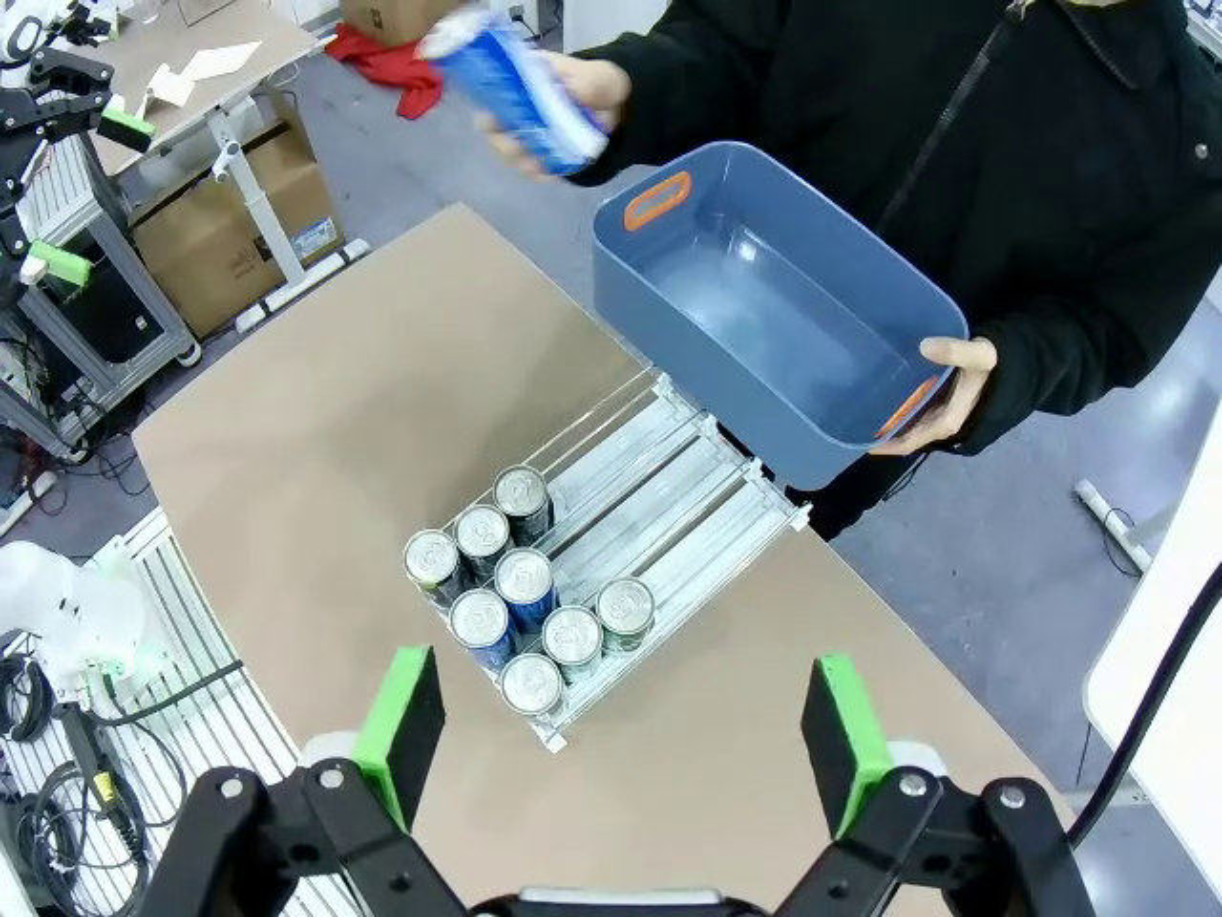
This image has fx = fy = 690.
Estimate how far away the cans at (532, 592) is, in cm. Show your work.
True span: about 6.5 cm
Edges: (509, 552), (545, 615)
Span in pixels = sqrt((545 - 509)^2 + (615 - 552)^2) = 73 px
Distance from the camera = focal length * true span / span in pixels = 690 * 6.5 / 73 = 61.4 cm
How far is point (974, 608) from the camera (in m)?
1.65
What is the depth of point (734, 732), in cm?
66.8
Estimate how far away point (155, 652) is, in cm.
80.3
